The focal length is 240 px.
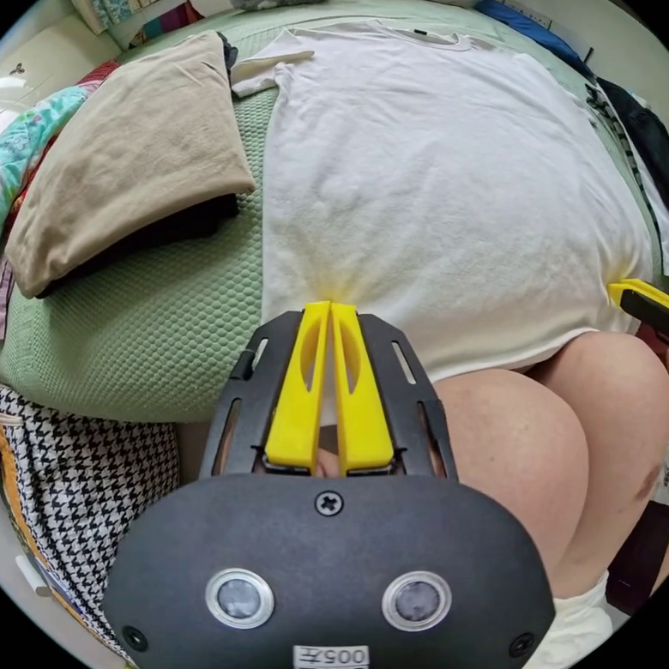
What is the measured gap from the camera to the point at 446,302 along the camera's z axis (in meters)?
0.16

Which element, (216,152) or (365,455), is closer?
(365,455)

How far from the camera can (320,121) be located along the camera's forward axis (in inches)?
7.28

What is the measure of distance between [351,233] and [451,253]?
0.254ft

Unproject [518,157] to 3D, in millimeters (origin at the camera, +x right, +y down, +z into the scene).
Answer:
(197, -184, 166)

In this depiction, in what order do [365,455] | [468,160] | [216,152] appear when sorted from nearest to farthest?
[365,455]
[216,152]
[468,160]

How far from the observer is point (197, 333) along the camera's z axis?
0.18 m

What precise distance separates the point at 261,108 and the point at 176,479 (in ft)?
2.92

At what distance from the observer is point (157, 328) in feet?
0.58

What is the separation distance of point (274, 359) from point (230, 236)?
0.15 metres

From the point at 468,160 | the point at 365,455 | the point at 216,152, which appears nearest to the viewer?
the point at 365,455

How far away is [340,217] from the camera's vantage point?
0.17 meters

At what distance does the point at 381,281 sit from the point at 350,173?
0.10 meters

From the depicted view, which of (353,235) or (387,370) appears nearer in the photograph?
(387,370)

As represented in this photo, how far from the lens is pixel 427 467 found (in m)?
0.06

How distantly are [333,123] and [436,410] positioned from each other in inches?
10.25

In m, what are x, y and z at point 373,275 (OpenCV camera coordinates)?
(0.028, -0.042, 0.167)

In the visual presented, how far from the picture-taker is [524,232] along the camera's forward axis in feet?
0.52

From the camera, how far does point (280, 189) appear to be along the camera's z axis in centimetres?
18.0

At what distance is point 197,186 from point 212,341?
4.85 inches

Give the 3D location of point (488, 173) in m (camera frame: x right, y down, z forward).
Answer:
(0.144, -0.147, 0.165)

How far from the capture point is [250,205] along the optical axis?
0.18 metres
